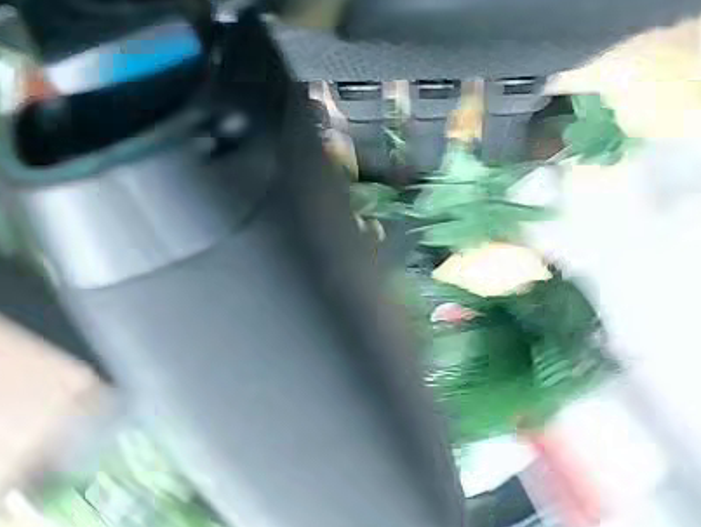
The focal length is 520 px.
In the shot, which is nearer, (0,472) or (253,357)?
(253,357)

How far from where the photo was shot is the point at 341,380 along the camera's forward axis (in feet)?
0.255

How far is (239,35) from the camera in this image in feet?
0.196

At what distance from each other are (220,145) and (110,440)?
0.223m

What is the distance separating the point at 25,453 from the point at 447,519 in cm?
18.4

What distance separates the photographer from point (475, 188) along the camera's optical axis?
0.682 ft

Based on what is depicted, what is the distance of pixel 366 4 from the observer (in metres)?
0.061

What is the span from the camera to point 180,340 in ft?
0.217

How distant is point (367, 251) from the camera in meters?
0.079

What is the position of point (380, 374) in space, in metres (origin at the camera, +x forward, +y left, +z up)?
(0.082, -0.004, -0.017)

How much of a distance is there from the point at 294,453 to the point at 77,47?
6.2 cm

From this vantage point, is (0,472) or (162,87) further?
(0,472)

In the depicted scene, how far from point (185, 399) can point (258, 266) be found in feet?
0.075

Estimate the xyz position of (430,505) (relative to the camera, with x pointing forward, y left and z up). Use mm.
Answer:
(108, -16, -49)

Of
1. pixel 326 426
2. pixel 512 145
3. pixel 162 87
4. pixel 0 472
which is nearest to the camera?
pixel 162 87

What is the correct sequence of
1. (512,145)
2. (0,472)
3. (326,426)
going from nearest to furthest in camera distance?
(326,426) → (512,145) → (0,472)

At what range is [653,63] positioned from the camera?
187mm

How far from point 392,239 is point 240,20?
161 mm

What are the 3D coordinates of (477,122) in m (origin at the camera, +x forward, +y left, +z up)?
(0.158, -0.039, 0.043)

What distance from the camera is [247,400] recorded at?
7.4cm

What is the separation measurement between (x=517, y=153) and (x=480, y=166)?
2.1 cm

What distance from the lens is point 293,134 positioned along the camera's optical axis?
0.066 meters

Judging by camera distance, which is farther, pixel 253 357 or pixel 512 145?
pixel 512 145
